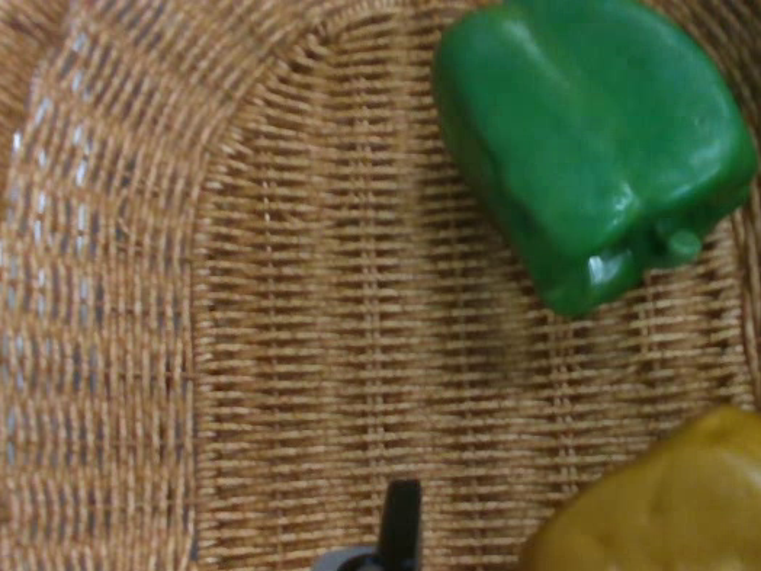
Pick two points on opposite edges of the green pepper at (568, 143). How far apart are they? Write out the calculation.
Physical span ≈ 6.4 cm
Endpoints: (477, 195), (713, 61)
Span in the image = √((713 - 477)² + (195 - 61)²) = 271 px
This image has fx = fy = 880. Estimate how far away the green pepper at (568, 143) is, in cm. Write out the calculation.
Depth = focal length · physical span / span in the image = 880 · 6.4 / 271 = 20.8 cm
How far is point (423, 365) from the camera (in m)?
0.260
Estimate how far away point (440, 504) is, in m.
0.252
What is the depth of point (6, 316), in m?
0.240
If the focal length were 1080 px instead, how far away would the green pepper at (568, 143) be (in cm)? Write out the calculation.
Depth = focal length · physical span / span in the image = 1080 · 6.4 / 271 = 25.5 cm
